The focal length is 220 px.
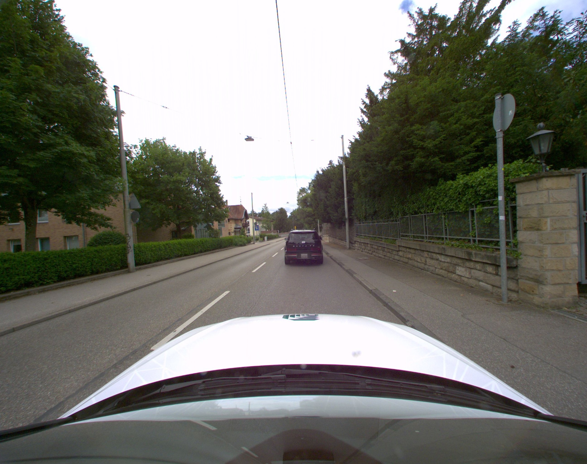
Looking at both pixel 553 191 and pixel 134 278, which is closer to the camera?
pixel 553 191

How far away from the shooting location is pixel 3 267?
656 centimetres

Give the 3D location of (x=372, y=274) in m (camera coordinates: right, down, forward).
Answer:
(2.43, 1.39, 7.14)

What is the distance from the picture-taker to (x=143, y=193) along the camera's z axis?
64.0 feet

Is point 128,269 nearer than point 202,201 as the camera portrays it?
Yes

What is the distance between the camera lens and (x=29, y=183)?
24.2 ft

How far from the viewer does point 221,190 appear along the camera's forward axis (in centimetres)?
2370

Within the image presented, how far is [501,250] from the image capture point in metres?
4.15

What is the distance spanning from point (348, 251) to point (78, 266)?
45.8 feet

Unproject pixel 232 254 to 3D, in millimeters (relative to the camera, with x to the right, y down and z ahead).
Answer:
(-5821, 2082, 19484)

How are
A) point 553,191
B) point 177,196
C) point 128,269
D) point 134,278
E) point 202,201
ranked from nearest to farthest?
1. point 553,191
2. point 134,278
3. point 128,269
4. point 177,196
5. point 202,201

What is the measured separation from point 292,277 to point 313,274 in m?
0.92

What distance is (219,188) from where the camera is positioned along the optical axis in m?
24.5

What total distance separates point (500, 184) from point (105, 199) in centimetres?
1387

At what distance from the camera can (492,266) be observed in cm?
429

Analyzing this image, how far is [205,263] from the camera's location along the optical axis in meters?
13.6

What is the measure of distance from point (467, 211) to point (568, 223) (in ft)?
5.70

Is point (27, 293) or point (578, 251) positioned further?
point (27, 293)

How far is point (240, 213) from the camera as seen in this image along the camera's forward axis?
65343 mm

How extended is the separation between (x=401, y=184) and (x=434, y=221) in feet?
7.16

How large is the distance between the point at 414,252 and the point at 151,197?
2100cm

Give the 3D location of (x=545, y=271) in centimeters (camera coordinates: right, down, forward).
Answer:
(390, 64, 346)

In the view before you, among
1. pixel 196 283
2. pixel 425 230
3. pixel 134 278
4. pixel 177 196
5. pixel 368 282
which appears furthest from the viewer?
pixel 177 196
